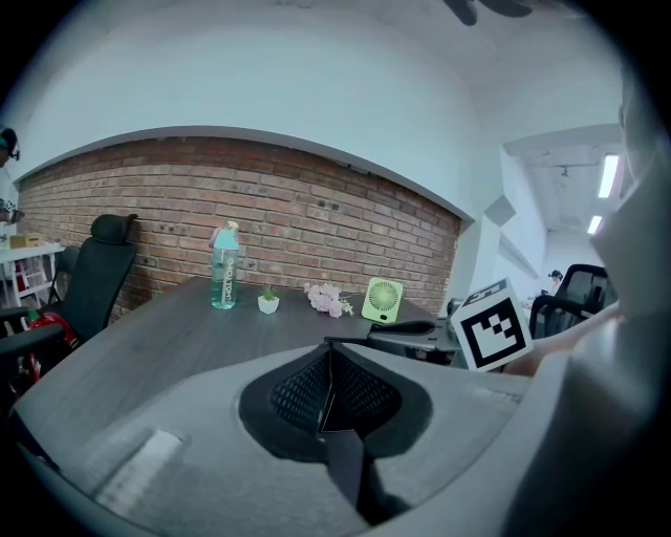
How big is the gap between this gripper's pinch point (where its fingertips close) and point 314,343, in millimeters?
336

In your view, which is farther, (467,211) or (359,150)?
(467,211)

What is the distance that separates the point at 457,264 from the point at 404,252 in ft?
1.906

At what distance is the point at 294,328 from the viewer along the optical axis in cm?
45.0

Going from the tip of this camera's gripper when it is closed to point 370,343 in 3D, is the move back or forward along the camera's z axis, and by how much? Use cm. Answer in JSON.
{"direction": "forward", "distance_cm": 9.9}

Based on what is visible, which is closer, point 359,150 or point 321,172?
point 359,150

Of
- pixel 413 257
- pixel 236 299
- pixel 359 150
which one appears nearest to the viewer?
pixel 236 299

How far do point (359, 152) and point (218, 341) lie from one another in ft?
2.865

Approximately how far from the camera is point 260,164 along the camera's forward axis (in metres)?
0.646

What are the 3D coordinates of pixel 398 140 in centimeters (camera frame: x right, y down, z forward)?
(34.0, -67.9, 67.9)

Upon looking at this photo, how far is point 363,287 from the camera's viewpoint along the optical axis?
0.927 metres

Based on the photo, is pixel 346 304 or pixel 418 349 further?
pixel 346 304

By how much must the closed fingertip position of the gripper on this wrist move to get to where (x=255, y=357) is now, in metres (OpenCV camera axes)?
(-0.184, 0.146, 0.189)

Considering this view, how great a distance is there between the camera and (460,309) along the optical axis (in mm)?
130

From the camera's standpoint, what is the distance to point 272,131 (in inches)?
20.26

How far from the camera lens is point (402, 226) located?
0.932 metres

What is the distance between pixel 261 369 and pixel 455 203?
4.107 feet

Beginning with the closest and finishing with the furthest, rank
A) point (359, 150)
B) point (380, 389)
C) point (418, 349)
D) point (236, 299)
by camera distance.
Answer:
point (380, 389) → point (418, 349) → point (236, 299) → point (359, 150)

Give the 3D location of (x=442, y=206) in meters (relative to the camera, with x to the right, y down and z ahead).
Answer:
(0.748, -0.422, 0.938)

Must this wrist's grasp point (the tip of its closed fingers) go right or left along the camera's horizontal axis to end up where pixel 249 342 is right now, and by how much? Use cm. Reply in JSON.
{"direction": "left", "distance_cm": 22.0}

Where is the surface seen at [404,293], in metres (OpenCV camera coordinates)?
(0.474, 0.183, 1.030)

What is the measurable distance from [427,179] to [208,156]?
3.851 feet

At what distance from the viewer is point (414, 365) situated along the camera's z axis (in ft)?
0.245

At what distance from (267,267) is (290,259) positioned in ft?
0.402

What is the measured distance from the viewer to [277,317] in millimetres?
494

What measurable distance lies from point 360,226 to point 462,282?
3.153 ft

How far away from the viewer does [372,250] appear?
0.901 metres
